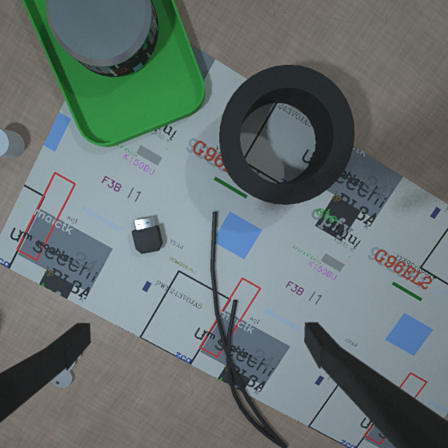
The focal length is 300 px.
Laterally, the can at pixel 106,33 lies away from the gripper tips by 8.1cm to the left.
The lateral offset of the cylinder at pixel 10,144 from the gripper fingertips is 18.0cm to the left.
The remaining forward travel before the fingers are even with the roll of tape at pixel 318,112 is 13.5cm.
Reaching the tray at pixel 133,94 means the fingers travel 7.1cm to the left, 15.3cm up and 16.4cm forward.
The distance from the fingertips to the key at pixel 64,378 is 27.5cm.
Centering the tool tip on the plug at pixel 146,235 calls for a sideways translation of 6.2cm to the left.
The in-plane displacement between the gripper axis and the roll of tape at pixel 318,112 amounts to 9.5cm to the right and 13.0cm up.
